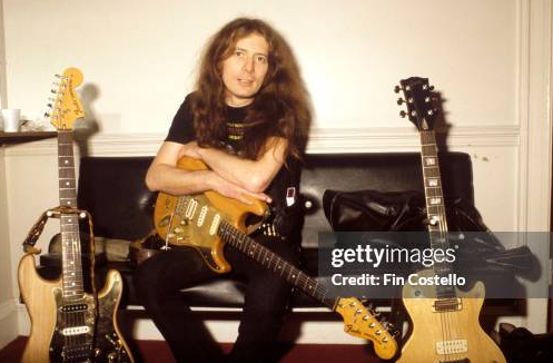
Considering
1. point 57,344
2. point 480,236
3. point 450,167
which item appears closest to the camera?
point 57,344

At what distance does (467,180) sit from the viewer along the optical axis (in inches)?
99.6

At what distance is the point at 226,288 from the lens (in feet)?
6.73

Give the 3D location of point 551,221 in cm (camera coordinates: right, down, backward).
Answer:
(133, 19, -268)

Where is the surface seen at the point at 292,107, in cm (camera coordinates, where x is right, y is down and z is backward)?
(6, -31, -228)

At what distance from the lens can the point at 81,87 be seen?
277 cm

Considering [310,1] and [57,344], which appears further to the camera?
[310,1]

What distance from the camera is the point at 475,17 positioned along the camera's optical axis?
2651 mm

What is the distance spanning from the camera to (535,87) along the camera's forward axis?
2.61m

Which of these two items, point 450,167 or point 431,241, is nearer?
point 431,241

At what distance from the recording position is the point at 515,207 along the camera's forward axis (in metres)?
2.71

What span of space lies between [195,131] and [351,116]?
880mm

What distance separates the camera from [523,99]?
103 inches

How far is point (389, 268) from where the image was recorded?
211 cm

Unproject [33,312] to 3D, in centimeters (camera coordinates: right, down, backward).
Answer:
(-82, 44, -182)

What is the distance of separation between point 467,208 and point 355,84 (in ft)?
2.79

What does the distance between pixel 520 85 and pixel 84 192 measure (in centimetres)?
215

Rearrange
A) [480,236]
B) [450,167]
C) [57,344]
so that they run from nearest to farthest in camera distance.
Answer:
[57,344] < [480,236] < [450,167]

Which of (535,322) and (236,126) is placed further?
(535,322)

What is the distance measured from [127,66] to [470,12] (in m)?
1.70

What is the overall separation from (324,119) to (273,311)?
1.17 m

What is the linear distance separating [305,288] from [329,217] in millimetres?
578

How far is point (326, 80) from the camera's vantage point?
8.93ft
